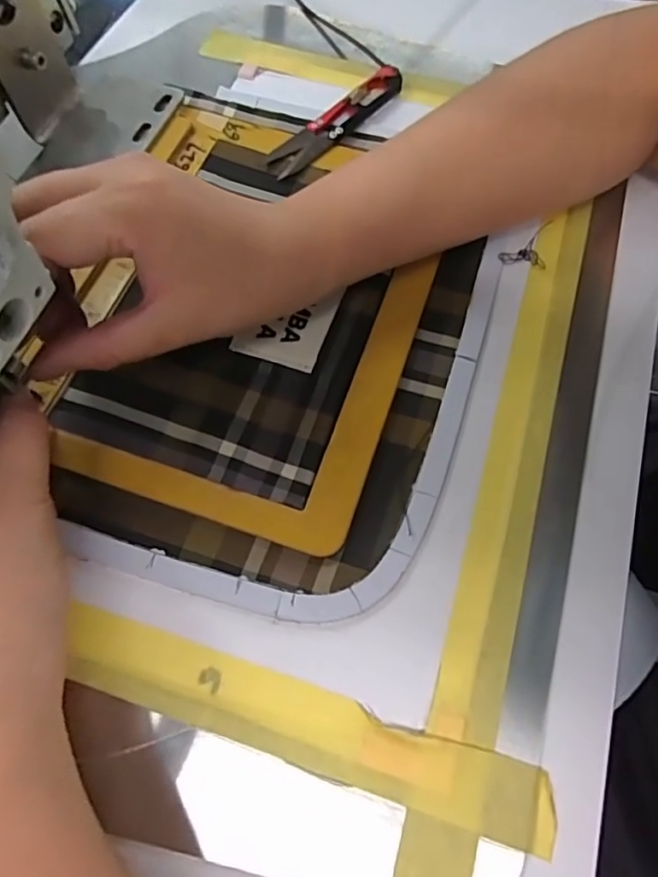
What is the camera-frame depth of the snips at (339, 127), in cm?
32.3
